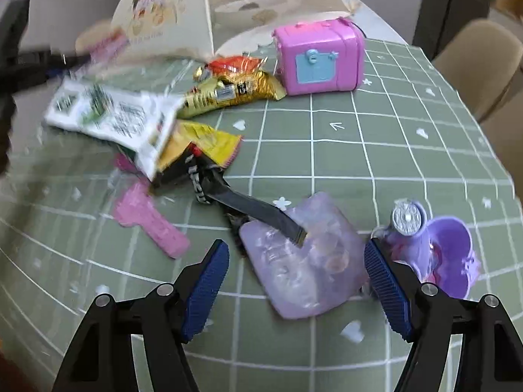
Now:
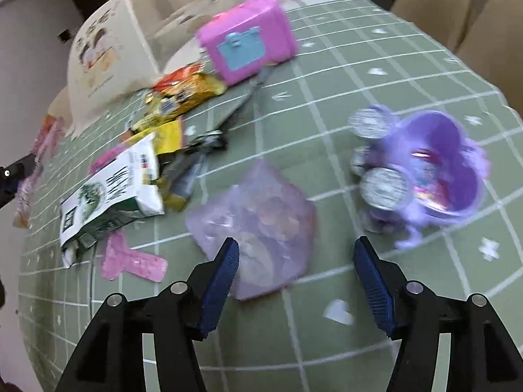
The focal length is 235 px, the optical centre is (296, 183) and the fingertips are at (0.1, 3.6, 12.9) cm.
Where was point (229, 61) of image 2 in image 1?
[300, 73]
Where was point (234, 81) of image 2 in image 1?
[295, 93]
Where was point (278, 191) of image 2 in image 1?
[336, 229]
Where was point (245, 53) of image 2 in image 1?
[316, 72]
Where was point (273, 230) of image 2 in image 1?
[324, 261]
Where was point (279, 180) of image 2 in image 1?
[339, 220]
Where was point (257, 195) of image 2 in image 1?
[316, 226]
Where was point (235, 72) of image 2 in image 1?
[301, 86]
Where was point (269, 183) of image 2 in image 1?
[329, 219]
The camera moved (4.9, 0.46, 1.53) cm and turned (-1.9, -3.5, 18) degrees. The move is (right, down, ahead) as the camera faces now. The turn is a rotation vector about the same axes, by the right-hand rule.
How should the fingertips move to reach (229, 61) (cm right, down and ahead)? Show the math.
Match in image 1: (300, 73)
Lens distortion: too large to triangulate
Depth by eye ≈ 21.1 cm
Right of the camera ≈ -6.9 cm
Down from the camera ≈ -12.6 cm
From the fingertips = (right, down, depth) − fingertips = (-6.9, -12.6, 21.1) − (0.1, 3.6, 12.9) = (-7.0, -16.2, 8.2) cm
Would closing now pinch that exact spot? no
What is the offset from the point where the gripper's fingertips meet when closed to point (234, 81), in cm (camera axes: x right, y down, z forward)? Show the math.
Match in image 1: (295, 93)
Lens distortion: too large to triangulate
Depth by eye ≈ 23.4 cm
Right of the camera ≈ -6.8 cm
Down from the camera ≈ -11.2 cm
From the fingertips = (right, down, depth) − fingertips = (-6.8, -11.2, 23.4) − (0.1, 3.6, 12.9) = (-6.9, -14.8, 10.5) cm
Would closing now pinch that exact spot? no
